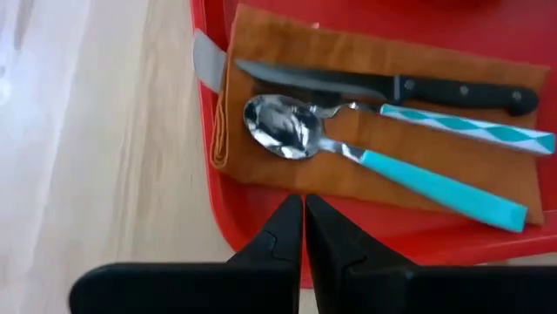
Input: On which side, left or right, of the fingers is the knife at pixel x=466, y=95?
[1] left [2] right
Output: [2]
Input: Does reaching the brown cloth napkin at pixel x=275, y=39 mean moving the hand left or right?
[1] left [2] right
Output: [1]
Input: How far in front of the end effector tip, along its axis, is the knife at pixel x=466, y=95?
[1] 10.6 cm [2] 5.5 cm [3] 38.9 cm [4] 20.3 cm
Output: [1]
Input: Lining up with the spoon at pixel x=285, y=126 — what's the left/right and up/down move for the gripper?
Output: left: 0.8 cm; up: 1.1 cm
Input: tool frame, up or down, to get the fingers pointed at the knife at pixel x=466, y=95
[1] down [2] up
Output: [2]
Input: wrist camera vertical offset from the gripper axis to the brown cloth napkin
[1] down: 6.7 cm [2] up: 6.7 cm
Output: [2]
